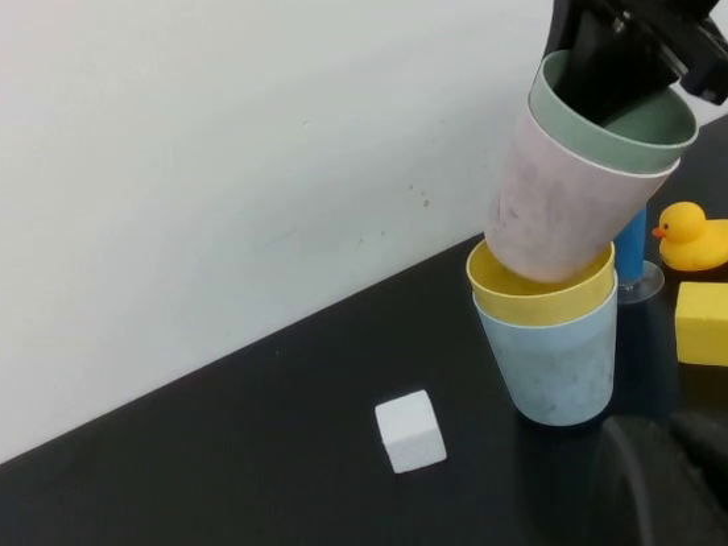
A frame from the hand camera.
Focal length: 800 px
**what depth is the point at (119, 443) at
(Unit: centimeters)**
59.1 cm

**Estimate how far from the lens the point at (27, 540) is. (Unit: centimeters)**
52.9 cm

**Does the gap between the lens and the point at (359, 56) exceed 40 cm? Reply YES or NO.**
YES

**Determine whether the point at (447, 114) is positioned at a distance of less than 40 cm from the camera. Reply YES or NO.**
NO

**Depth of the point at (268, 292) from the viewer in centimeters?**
64.1 cm

